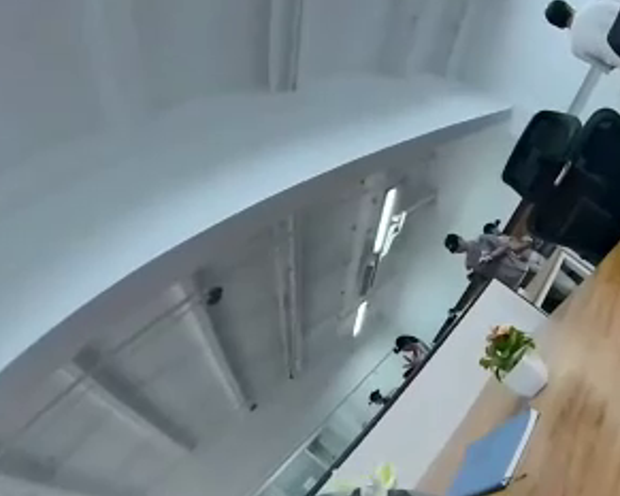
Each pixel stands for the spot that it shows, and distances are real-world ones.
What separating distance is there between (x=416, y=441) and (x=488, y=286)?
850 mm

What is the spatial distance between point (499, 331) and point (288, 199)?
166.8cm

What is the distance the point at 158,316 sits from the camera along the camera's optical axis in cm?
333.6

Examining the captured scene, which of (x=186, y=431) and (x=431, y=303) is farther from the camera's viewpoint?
(x=431, y=303)

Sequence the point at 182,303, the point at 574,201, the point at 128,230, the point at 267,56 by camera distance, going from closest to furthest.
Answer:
1. the point at 574,201
2. the point at 128,230
3. the point at 267,56
4. the point at 182,303

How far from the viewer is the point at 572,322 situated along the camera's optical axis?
21.60 inches

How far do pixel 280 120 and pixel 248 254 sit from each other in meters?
1.704

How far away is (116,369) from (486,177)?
5.700 metres

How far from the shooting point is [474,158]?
15.803 ft

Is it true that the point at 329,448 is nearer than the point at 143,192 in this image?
No

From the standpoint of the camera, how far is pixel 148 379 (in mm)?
3585

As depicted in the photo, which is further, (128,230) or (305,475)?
(305,475)

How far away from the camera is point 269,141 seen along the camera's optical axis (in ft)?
8.151

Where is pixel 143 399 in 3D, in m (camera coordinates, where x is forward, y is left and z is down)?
(3.626, 2.151, 1.753)

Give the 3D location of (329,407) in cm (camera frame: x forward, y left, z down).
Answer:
(495.8, -25.4, 266.0)

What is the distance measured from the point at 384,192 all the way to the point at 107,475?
5735mm

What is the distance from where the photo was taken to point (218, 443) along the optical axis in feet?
15.213

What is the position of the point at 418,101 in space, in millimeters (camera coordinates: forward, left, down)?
(3525, -1157, -1718)

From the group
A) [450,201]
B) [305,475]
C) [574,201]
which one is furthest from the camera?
[450,201]

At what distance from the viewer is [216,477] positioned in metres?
4.223

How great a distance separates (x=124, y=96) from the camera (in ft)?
7.801

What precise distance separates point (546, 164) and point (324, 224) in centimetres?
383.0

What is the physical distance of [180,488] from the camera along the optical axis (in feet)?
13.417
